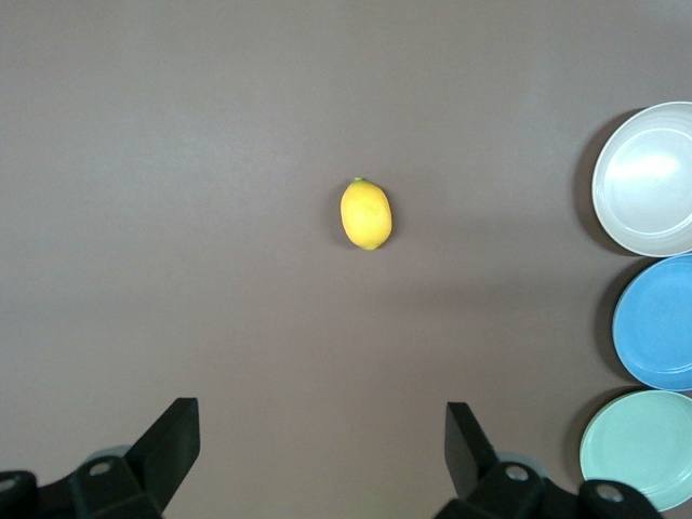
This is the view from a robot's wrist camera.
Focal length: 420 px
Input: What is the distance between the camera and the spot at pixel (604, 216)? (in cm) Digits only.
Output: 54.9
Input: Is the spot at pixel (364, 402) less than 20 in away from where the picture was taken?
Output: Nope
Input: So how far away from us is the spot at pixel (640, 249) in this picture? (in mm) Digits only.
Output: 556
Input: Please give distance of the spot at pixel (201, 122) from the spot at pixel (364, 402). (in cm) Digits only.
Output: 45.0
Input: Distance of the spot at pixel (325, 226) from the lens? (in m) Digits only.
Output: 0.572
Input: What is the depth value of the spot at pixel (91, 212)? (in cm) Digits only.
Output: 56.8
